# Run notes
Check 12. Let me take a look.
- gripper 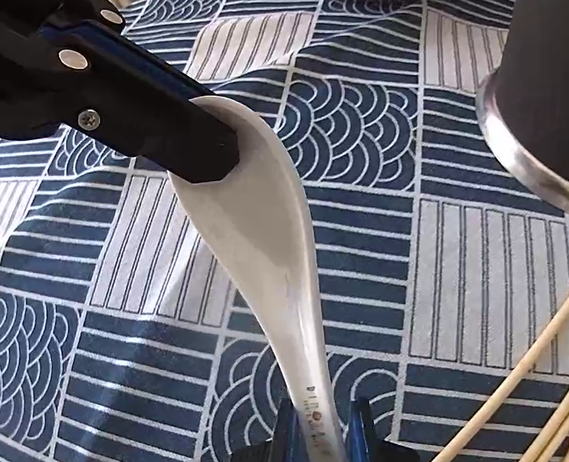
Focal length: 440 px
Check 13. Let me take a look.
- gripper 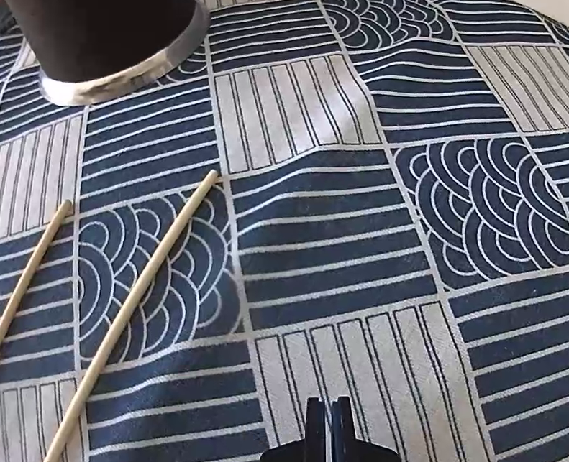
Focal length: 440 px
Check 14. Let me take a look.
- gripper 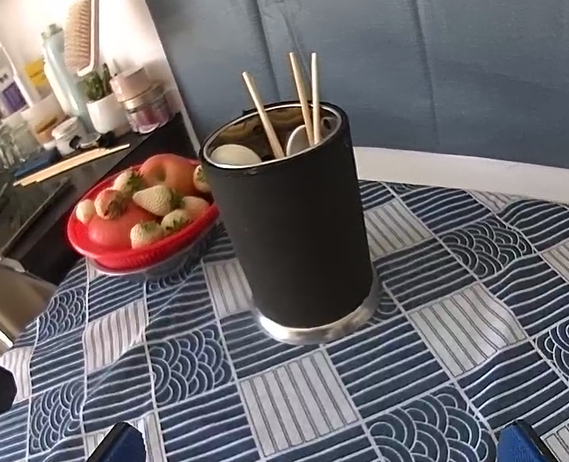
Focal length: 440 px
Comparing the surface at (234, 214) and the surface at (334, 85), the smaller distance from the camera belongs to the surface at (234, 214).
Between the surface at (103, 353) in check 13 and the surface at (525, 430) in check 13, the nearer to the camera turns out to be the surface at (525, 430) in check 13.
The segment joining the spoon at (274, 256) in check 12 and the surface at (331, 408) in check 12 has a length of 4.2 cm.
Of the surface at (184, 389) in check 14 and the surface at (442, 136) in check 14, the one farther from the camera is the surface at (442, 136) in check 14.
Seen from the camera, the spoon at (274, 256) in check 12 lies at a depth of 11.7 cm.
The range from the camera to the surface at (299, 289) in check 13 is 16.5 cm.
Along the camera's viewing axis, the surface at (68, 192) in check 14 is 57.7 cm out.
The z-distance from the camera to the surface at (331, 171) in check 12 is 20.7 cm.
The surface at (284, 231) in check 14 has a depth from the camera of 29.4 cm.
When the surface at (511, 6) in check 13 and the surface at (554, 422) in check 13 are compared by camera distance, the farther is the surface at (511, 6) in check 13.
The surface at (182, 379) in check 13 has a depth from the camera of 15.1 cm.
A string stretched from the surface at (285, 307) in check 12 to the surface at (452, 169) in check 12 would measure 12.4 cm.
